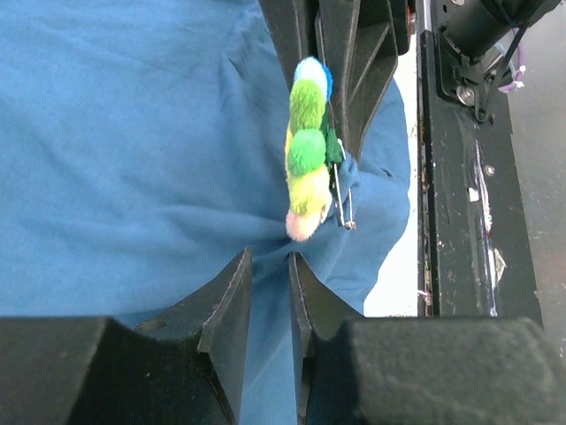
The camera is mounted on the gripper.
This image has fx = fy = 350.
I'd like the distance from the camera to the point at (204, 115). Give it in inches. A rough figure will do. Somewhere near 11 inches.
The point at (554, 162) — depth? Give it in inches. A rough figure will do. Depth: 18 inches.
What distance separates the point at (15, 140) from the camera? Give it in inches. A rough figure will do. I'd say 9 inches.
